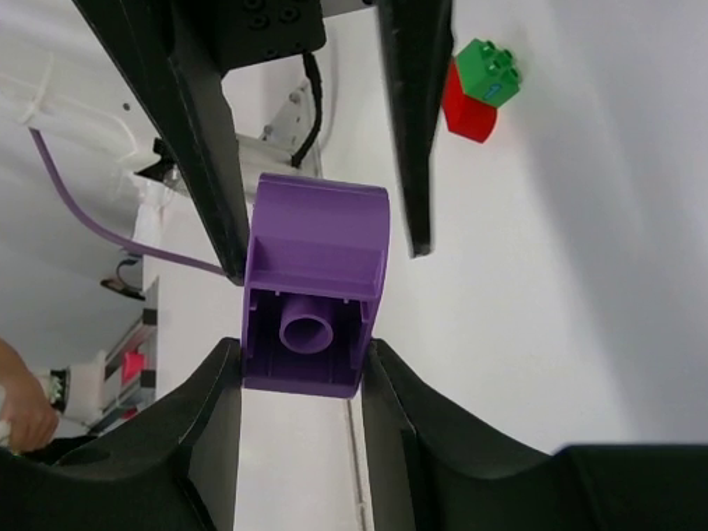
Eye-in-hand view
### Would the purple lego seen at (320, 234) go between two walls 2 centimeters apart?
no

